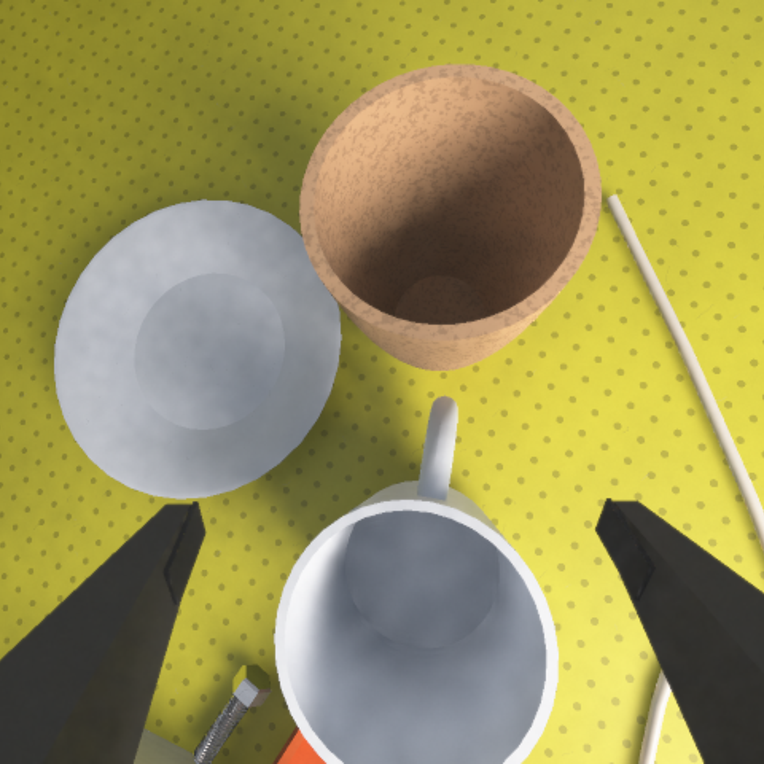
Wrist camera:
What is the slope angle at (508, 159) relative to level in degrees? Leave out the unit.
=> 87
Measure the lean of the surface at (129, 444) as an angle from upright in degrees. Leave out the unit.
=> 60
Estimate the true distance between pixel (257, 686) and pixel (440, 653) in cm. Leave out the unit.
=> 8.6
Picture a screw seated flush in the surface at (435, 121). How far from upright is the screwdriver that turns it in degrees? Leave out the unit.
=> 88
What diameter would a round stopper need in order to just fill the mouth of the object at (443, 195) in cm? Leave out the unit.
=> 7.3
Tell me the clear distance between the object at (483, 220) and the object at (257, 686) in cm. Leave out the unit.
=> 16.3
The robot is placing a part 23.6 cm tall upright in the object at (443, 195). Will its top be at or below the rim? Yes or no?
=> No.
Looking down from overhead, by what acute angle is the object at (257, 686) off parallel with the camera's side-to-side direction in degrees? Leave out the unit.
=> 55
